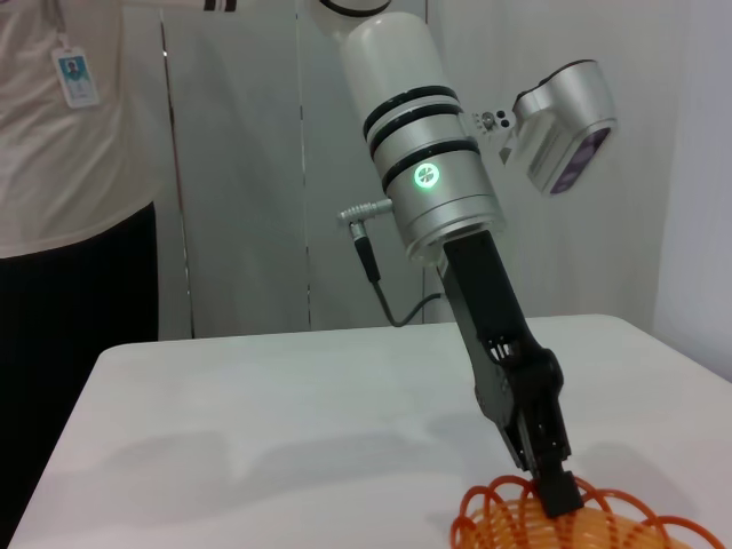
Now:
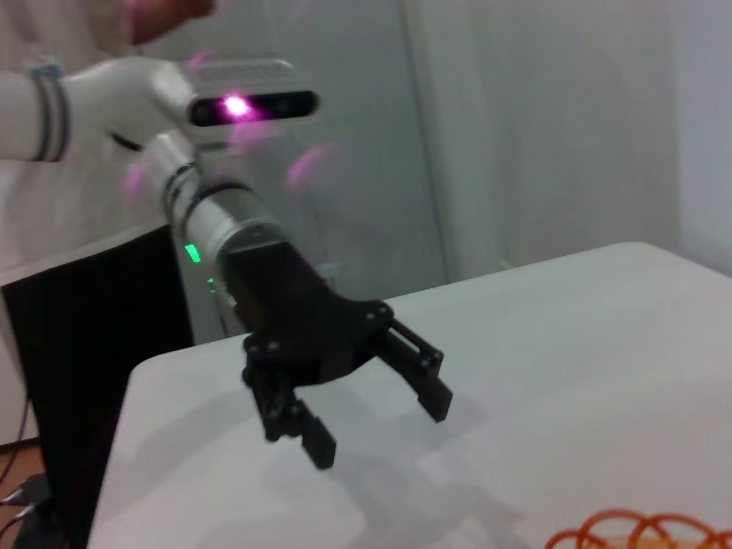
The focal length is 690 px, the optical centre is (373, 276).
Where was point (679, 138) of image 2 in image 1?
[664, 225]
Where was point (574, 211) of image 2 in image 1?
[556, 280]
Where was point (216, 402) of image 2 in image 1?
[182, 394]
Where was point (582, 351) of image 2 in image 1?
hidden
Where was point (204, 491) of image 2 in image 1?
[156, 474]
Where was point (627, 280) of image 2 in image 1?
[596, 348]
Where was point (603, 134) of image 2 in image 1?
[593, 211]
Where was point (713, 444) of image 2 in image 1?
[655, 505]
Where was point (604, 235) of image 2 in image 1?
[580, 307]
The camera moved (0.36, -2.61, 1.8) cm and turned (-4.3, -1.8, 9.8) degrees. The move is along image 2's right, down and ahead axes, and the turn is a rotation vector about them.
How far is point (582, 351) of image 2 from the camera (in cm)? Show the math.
Match in image 1: hidden, so can't triangulate
Depth ≈ 60.6 cm
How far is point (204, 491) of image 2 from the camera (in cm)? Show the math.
Match in image 1: (156, 474)
Lens distortion: small
Corrected for the turn = (156, 474) rotated by (4.3, 1.8, -9.8) degrees = (215, 449)
Shift in y = 449 - 491 = -42 px
Pixels from centre = 449 - 276 = 173 px
Depth = (focal length * move down - pixels from centre * move ahead) / shift = (690 * (-2.61) - 173 * 1.8) / (-42) = (-1800.9 - 311.4) / (-42) = -2112.3 / (-42) = 50.3 cm
